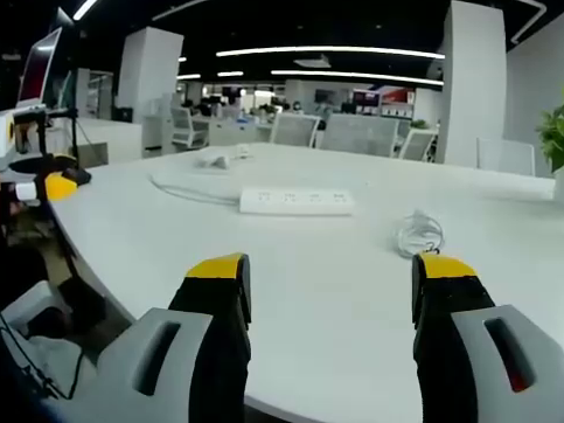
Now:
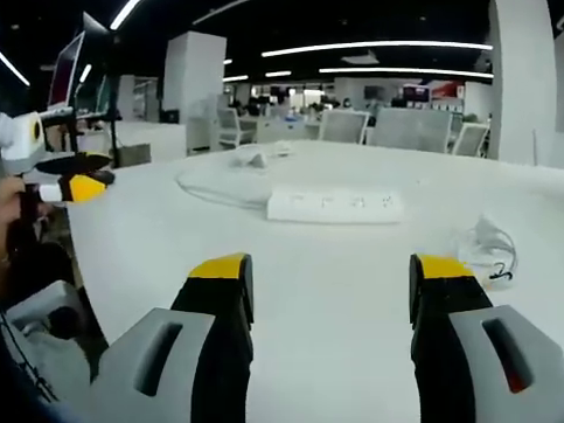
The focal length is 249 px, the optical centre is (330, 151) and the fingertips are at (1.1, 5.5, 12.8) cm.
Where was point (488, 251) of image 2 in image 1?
[421, 234]
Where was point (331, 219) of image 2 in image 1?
[294, 212]
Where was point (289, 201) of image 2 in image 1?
[258, 198]
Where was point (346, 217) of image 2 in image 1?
[307, 211]
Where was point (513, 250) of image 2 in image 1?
[440, 233]
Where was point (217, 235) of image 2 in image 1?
[194, 230]
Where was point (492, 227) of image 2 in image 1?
[425, 216]
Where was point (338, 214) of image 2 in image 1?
[300, 208]
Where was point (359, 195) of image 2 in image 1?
[317, 193]
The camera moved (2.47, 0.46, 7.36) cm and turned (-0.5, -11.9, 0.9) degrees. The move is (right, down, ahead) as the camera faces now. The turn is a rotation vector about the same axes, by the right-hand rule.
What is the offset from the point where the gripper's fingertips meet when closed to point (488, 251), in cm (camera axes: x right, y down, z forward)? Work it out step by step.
Match in image 1: (421, 234)
Lens distortion: too large to triangulate
Depth by eye ≈ 24.1 cm
Right of the camera ≈ 19.4 cm
Down from the camera ≈ 12.2 cm
Offset = (right, down, depth) − fingertips = (19.4, 12.2, 24.1) − (1.1, 5.5, 12.8) = (18.3, 6.7, 11.3) cm
If I closed now, would that point be between the fingertips? no
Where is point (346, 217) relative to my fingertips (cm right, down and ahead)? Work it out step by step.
Match in image 1: (307, 211)
Lens distortion: too large to triangulate
Depth by eye ≈ 33.8 cm
Right of the camera ≈ 2.2 cm
Down from the camera ≈ 9.2 cm
Offset = (right, down, depth) − fingertips = (2.2, 9.2, 33.8) − (1.1, 5.5, 12.8) = (1.1, 3.7, 21.0) cm
If I closed now, would that point be between the fingertips? no
